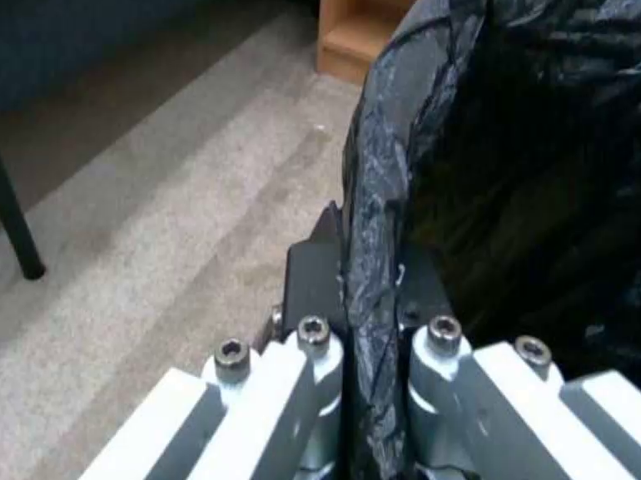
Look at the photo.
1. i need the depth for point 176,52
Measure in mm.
~1010mm.
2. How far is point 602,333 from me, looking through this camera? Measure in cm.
~20.6cm.
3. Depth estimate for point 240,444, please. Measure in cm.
~6.8cm.
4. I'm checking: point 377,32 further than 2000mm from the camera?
Nope.
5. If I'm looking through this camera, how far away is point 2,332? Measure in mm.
~498mm.
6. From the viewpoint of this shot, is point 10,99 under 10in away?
Nope.
